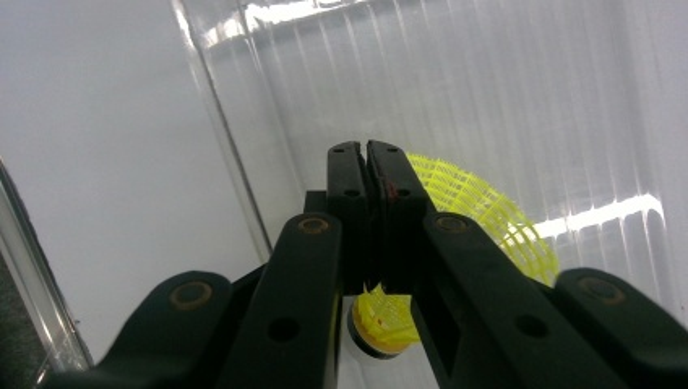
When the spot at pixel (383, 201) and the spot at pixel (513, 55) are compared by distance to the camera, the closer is the spot at pixel (383, 201).
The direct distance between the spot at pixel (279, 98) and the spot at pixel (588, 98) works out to 13.0 centimetres.
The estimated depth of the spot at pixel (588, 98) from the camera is 14.8 centimetres.
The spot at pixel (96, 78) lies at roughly 14.3 centimetres from the camera.
